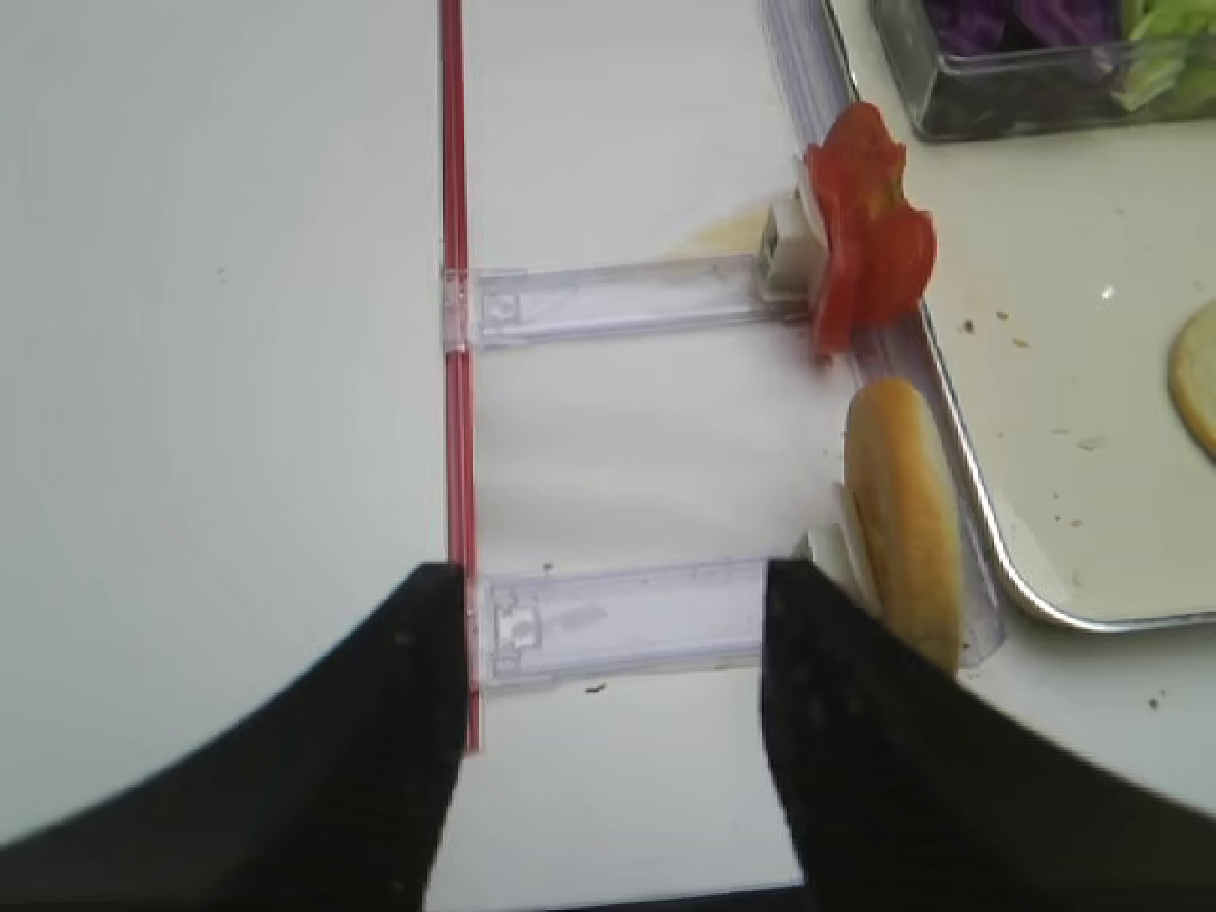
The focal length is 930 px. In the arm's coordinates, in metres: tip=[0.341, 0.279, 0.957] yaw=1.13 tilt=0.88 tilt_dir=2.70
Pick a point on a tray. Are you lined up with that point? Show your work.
Tray: pixel (1038, 605)
Spot straight below the gripper: (608, 805)
Gap right in the picture: about 0.140 m
Gap up in the picture: about 0.056 m
Picture right, in the arm's axes = (cos(yaw), sin(yaw)) = (cos(1.13), sin(1.13)) = (0.427, 0.904)
Picture up, in the arm's axes = (-sin(yaw), cos(yaw)) = (-0.904, 0.427)
Move = gap right * picture right + gap up * picture up = 0.140 * (0.427, 0.904) + 0.056 * (-0.904, 0.427) = (0.009, 0.150) m
New position = tip + move = (0.341, 0.279) + (0.009, 0.150) = (0.350, 0.429) m
Distance to move = sqrt(0.009^2 + 0.150^2) = 0.150 m
Lined up (within 0.02 m)? 0.150 >= 0.02, so no
